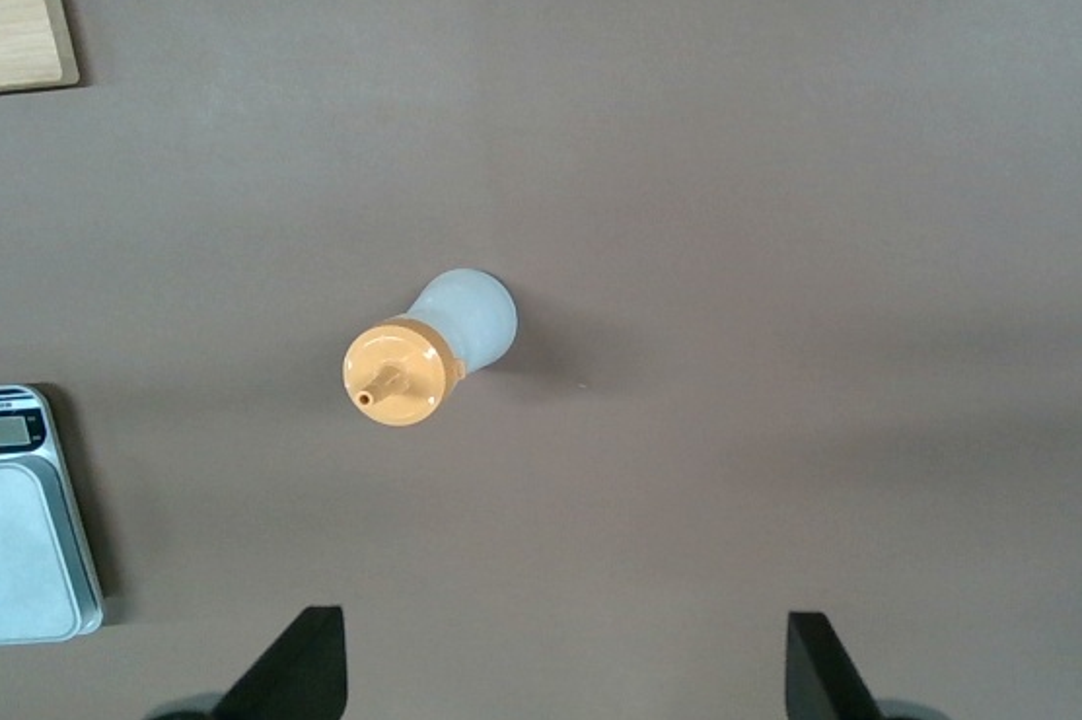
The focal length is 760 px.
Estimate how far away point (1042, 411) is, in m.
0.53
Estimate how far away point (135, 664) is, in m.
0.61
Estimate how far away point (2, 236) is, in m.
0.53
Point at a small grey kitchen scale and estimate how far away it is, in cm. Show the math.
Pixel: (47, 598)
Edge pixels: (48, 409), (48, 641)
Size in pixels = 641 − 409 = 232 px
Actual size ≈ 18.0 cm
Depth = focal length × actual size / size in pixels = 760 × 18.0 / 232 = 59.0 cm
